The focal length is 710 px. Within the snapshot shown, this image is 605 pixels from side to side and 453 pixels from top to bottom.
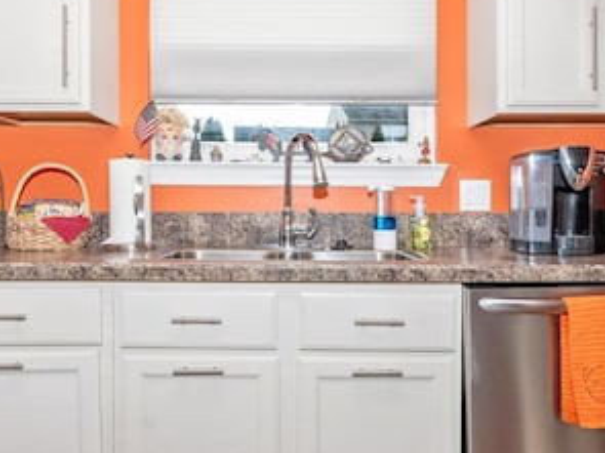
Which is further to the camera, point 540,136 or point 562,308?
point 540,136

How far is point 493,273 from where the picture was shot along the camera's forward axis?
186 cm

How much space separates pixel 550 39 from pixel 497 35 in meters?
0.17

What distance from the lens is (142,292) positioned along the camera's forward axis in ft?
6.18

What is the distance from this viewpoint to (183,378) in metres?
1.89

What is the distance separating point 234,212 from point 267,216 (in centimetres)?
12

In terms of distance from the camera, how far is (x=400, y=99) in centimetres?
263

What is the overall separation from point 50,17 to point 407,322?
1460 mm

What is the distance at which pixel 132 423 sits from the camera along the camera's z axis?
6.18ft

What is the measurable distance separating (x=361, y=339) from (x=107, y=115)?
4.04ft

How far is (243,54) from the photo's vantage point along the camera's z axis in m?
2.60

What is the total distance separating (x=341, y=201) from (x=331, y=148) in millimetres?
204

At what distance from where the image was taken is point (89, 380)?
1879mm

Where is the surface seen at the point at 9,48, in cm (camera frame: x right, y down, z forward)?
(-94, -57, 222)

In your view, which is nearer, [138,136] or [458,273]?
[458,273]

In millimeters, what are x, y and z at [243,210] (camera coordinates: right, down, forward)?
(-223, -62, 2636)

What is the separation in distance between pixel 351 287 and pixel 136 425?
2.22 ft

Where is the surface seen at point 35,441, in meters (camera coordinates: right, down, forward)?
(-0.71, 0.57, 1.88)

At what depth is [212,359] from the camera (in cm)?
188

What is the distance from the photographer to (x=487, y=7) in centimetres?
239

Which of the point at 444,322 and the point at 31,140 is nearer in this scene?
the point at 444,322
